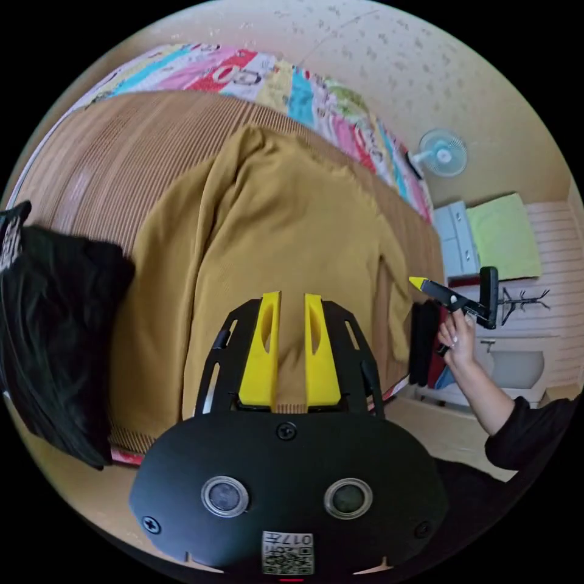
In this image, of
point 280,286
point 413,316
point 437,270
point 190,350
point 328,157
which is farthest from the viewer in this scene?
point 437,270

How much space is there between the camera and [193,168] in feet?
0.66

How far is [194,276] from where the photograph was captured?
21.2cm

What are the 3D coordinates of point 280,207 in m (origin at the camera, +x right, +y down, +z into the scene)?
(-0.025, -0.163, 0.283)

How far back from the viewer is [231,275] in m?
0.24

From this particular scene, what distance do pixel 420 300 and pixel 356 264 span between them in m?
0.46

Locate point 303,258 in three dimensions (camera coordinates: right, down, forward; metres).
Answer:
(0.016, -0.074, 0.309)

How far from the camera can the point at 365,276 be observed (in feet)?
1.28

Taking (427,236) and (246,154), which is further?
(427,236)

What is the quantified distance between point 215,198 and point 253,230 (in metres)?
0.08

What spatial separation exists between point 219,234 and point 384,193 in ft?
2.15

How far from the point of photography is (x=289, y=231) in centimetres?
29.8

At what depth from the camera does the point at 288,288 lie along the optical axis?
0.29m

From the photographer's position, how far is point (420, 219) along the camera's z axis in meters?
0.75

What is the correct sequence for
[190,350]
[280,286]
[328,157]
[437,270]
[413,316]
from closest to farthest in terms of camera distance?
[190,350]
[280,286]
[328,157]
[413,316]
[437,270]

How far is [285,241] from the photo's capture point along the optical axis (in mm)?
291

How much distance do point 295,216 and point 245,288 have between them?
6.66 inches

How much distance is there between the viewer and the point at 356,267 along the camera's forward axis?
0.38 meters

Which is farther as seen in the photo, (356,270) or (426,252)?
(426,252)

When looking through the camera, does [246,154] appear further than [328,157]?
No

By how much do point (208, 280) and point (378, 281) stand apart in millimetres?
427

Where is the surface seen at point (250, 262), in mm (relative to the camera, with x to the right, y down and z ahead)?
(-67, -55, 255)

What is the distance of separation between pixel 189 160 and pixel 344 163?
1.460 ft
